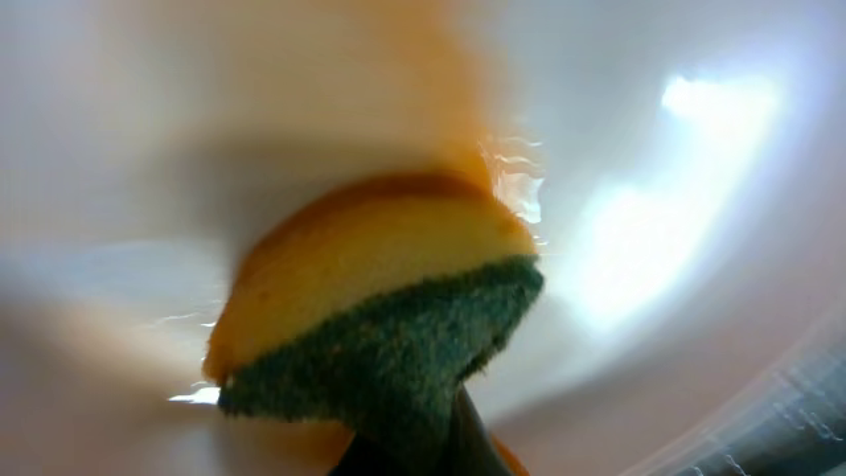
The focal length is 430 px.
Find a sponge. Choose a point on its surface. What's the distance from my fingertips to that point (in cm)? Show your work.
Where the fingertips would meet: at (420, 390), depth ≈ 9.5 cm
Sponge: at (386, 290), depth ≈ 7.1 cm
Ahead = object depth − fingertip depth = 7.1 − 9.5 = -2.4 cm
Right of the fingertips ≈ -0.5 cm
Down from the fingertips ≈ -2.5 cm
Total distance = √(ahead² + right² + down²) = √((-2.4)² + (-0.5)² + (-2.5)²) = 3.5 cm
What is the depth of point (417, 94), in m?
0.067
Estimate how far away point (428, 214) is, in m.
0.077
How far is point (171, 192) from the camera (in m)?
0.066
